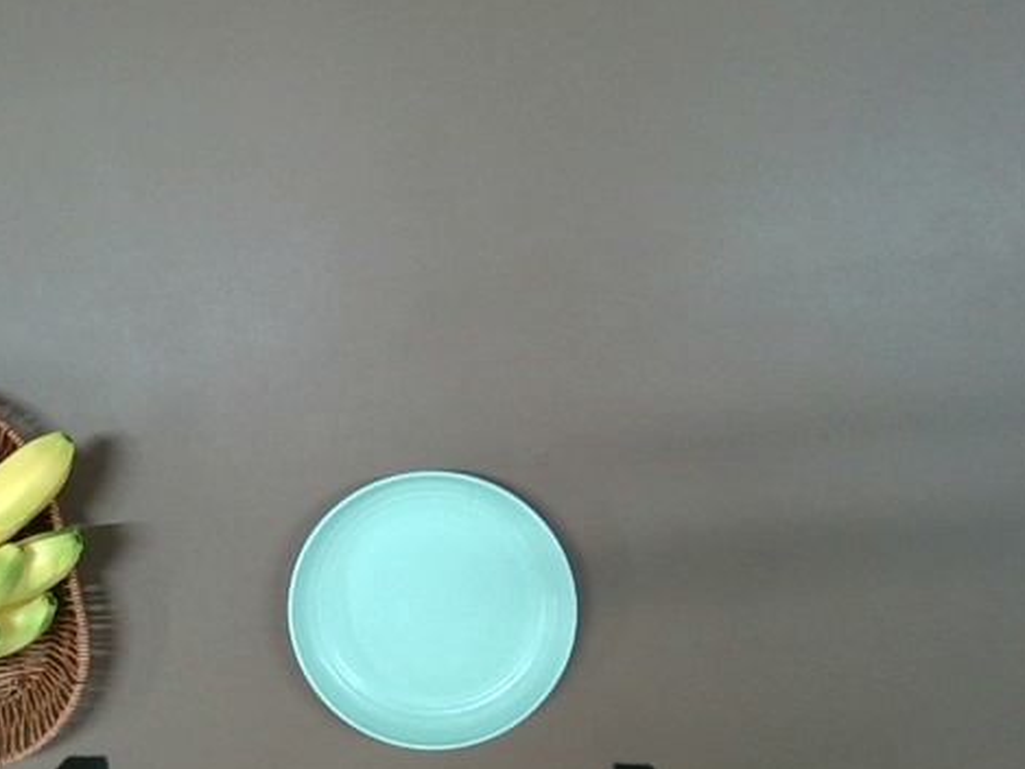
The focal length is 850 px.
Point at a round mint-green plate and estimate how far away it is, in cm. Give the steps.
Location: (431, 597)
Edges: (289, 610), (575, 610)
Span in pixels = 575 - 289 = 286 px
True span: about 19.8 cm
Distance from the camera = focal length * true span / span in pixels = 850 * 19.8 / 286 = 58.8 cm
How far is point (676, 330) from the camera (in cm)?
57.4
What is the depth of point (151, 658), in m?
0.62
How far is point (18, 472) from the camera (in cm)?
53.7
